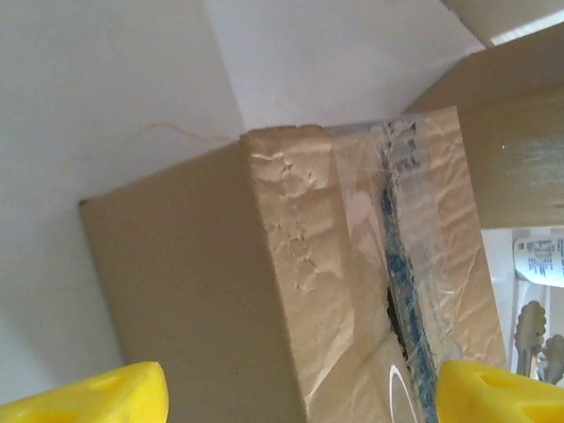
Operator: What depth does the camera see pixel (315, 91) at, in inches? Format: JSON
Robot: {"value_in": 14.6}
Operator: What depth does the camera see pixel (293, 83) at, in inches? Format: JSON
Robot: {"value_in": 14.0}
Operator: What depth does the camera see pixel (321, 19) at, in inches? Format: JSON
Robot: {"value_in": 15.1}
Operator: What depth does the camera see pixel (246, 24) at, in inches? Format: JSON
Robot: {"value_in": 12.9}
Operator: What depth does the camera see pixel (98, 60) at, in inches? Format: JSON
Robot: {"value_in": 10.0}
Operator: What depth does the camera see pixel (508, 390) at, in inches? Format: JSON
Robot: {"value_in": 2.8}
Operator: What is the depth value of pixel (457, 173), in inches? Format: JSON
Robot: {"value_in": 7.7}
